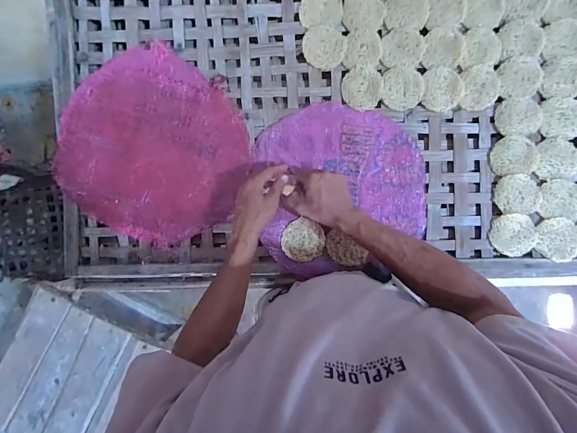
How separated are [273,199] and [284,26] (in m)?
0.343

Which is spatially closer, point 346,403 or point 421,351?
point 346,403

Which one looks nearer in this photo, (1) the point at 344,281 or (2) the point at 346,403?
(2) the point at 346,403

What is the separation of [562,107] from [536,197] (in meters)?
0.167

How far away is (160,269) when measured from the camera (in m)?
0.644

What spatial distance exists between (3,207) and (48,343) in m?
0.563

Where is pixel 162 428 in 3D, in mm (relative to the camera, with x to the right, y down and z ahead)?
(-94, 157, 255)

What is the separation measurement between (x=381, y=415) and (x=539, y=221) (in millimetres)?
535

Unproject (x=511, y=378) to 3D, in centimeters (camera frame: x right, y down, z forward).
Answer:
(16.8, 12.1, 24.6)

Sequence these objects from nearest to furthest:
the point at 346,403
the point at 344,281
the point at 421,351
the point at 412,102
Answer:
1. the point at 346,403
2. the point at 421,351
3. the point at 344,281
4. the point at 412,102

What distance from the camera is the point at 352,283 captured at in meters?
0.456

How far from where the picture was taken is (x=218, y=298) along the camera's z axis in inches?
18.94

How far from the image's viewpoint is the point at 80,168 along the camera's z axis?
658 mm

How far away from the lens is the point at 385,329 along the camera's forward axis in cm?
33.7

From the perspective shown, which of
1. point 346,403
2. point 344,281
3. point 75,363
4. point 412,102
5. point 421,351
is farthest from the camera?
point 75,363

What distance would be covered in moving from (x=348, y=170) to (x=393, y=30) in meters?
0.266

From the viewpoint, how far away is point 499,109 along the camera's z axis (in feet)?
1.958

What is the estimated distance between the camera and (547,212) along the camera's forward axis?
1.902 feet

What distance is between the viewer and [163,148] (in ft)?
2.143

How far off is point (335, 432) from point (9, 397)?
134.3cm

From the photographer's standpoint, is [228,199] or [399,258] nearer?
[399,258]

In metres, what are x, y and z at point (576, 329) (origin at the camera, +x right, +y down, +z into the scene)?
(1.059, 0.413, 1.197)

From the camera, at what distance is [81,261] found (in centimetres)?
66.6
